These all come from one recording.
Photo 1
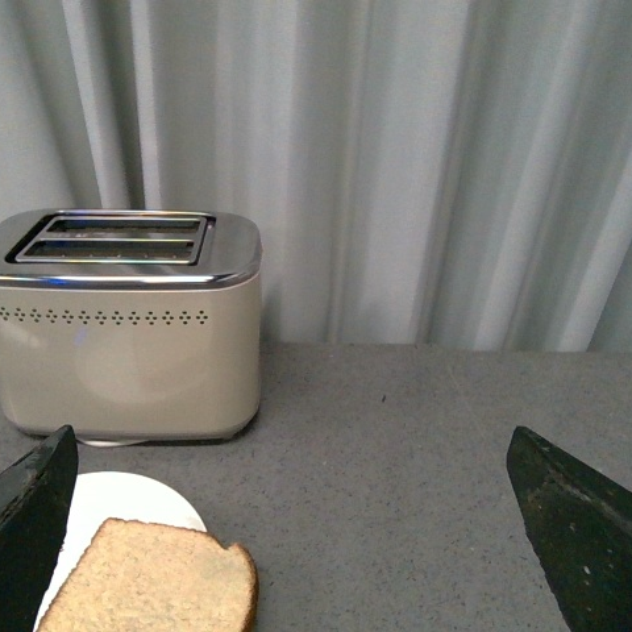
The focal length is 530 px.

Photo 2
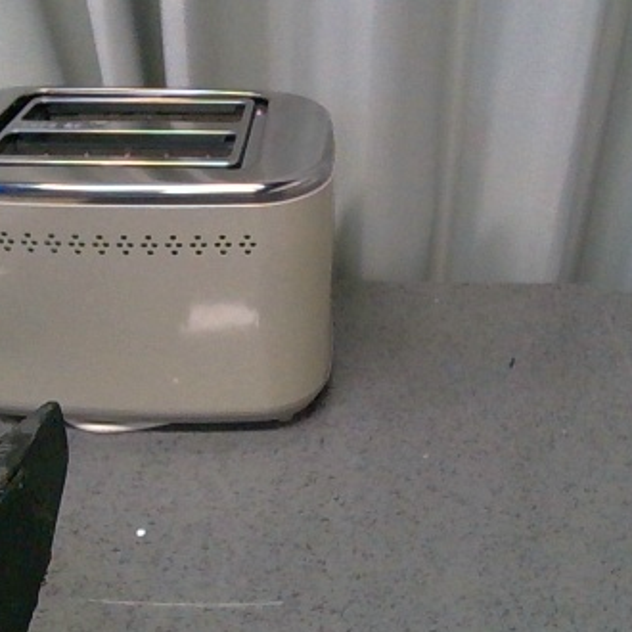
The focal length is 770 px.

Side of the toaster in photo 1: left.
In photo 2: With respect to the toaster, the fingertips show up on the right side of the frame.
